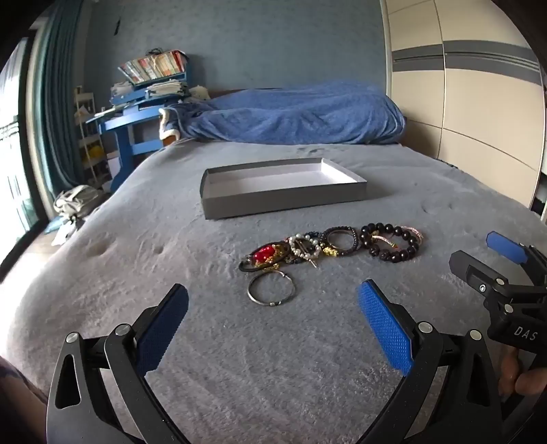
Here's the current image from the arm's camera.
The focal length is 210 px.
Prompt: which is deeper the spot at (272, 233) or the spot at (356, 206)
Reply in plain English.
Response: The farther one is the spot at (356, 206).

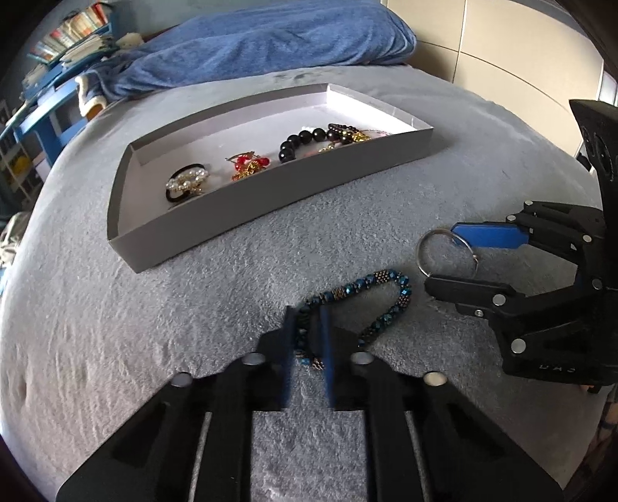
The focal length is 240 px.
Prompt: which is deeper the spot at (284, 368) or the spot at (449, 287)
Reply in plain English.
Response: The farther one is the spot at (449, 287).

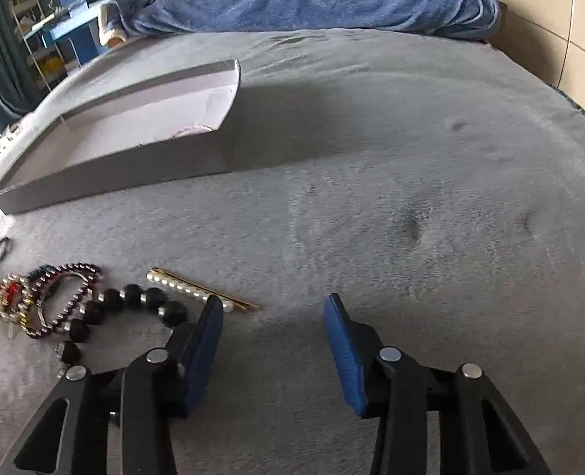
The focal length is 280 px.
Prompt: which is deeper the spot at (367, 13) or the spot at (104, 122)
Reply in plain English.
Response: The farther one is the spot at (367, 13).

